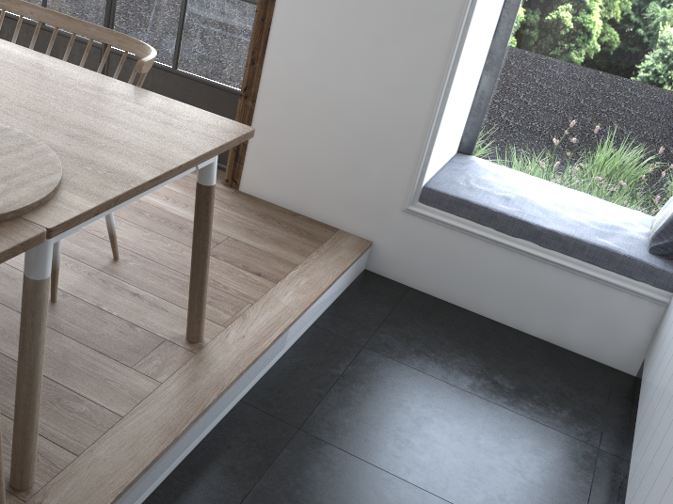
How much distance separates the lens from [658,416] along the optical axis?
102 inches

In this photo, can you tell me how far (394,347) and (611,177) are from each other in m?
1.35

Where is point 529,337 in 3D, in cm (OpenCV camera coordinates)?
(79, 35, 357)

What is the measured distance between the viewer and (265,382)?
2.86 metres

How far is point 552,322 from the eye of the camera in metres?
3.53

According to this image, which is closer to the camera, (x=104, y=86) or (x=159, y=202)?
(x=104, y=86)

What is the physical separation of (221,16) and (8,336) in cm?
190

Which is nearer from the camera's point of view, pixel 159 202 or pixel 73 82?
pixel 73 82

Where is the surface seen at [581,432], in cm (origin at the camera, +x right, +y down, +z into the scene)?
(85, 63, 305)

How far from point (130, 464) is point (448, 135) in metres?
2.11

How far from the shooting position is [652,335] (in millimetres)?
3402

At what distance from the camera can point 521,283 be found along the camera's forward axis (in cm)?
352

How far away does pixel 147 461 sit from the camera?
2192mm

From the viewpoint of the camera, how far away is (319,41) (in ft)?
11.4

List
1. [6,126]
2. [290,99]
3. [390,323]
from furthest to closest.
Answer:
[290,99] → [390,323] → [6,126]

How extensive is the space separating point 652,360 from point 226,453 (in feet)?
5.29

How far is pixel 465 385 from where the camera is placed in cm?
314

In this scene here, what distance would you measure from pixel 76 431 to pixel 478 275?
192 cm

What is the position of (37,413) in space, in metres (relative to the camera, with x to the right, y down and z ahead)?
(-0.71, 0.39, 1.94)

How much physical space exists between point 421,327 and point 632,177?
1209 millimetres

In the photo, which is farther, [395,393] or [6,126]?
[395,393]

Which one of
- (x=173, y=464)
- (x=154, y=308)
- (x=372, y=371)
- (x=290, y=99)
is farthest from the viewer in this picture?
(x=290, y=99)

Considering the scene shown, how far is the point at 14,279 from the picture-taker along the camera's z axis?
278cm
